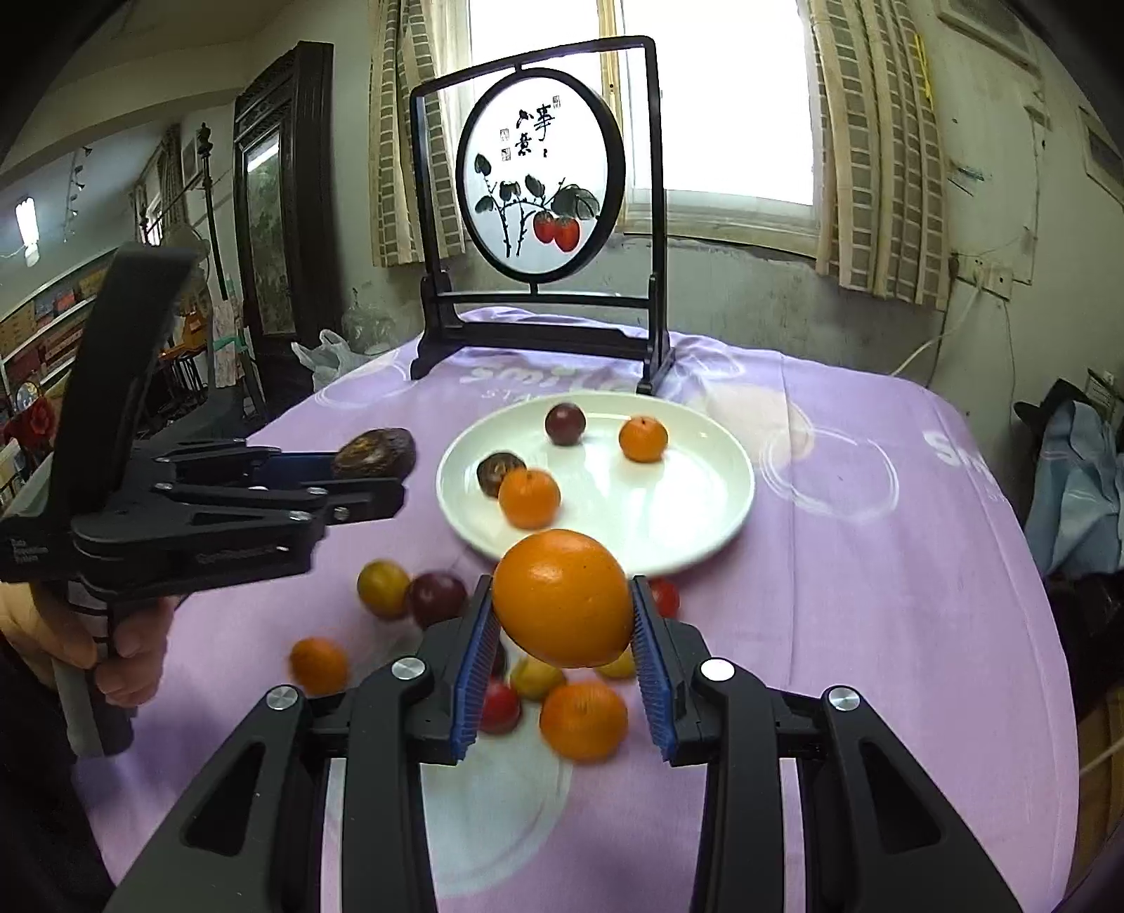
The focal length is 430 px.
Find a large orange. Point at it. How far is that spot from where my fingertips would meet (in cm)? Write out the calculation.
Where the fingertips would meet: at (567, 598), depth: about 12.9 cm
Large orange: at (563, 597), depth: about 9.8 cm
Ahead = object depth - fingertip depth = 9.8 - 12.9 = -3.1 cm
Right of the fingertips: about -0.1 cm
Down from the fingertips: about -0.9 cm
Straight-line distance = sqrt(ahead^2 + right^2 + down^2) = sqrt((-3.1)^2 + (-0.1)^2 + (-0.9)^2) = 3.2 cm
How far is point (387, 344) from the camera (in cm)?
144.6
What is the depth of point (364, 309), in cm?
145.9
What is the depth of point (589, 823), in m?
0.16
